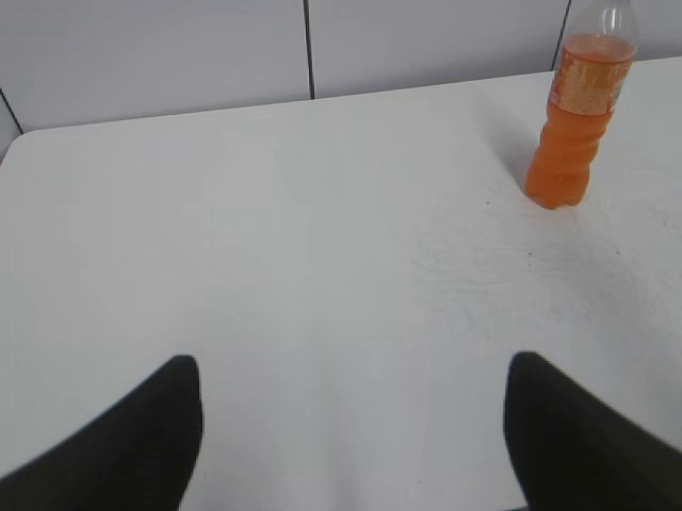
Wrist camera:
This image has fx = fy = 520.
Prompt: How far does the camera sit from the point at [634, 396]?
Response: Approx. 389 mm

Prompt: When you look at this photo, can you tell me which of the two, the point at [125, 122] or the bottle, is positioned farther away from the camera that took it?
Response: The point at [125, 122]

